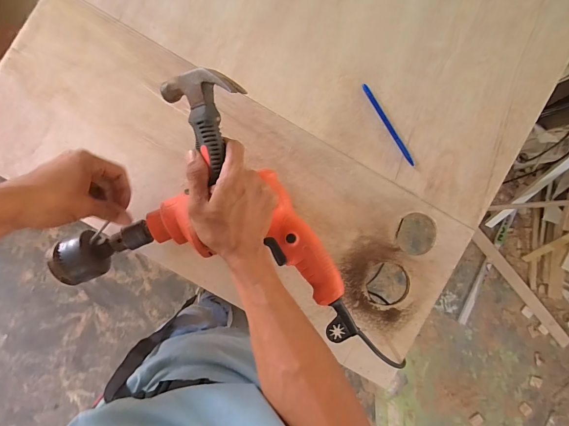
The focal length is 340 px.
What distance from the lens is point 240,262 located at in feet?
1.18

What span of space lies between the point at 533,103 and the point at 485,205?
17.0 cm

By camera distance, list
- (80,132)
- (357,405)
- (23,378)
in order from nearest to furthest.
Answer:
(357,405), (80,132), (23,378)

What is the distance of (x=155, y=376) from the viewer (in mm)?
404

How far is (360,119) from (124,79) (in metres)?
0.34

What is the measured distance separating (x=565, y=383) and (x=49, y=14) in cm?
191.7

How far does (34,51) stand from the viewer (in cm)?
47.6

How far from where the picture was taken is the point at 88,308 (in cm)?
126.9

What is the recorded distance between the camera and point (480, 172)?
0.49 metres

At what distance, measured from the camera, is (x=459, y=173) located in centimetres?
48.8

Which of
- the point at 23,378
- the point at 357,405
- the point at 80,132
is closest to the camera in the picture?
the point at 357,405

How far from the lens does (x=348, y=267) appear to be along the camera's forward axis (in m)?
0.48

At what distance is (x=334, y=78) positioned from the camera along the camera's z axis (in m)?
0.49

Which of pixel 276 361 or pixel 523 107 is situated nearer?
pixel 276 361

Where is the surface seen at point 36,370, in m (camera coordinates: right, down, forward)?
(-0.903, 0.578, 1.269)

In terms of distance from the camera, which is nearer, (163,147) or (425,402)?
(163,147)

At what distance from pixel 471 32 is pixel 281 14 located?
28.7 cm

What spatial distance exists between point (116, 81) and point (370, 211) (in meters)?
0.41

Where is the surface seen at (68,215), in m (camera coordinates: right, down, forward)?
(-0.227, 0.003, 0.364)

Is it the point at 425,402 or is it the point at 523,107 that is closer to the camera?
the point at 523,107

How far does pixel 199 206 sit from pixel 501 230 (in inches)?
52.80

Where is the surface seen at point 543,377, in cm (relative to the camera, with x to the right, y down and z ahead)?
(103.7, 65.9, 129.7)

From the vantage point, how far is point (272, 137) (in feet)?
1.60
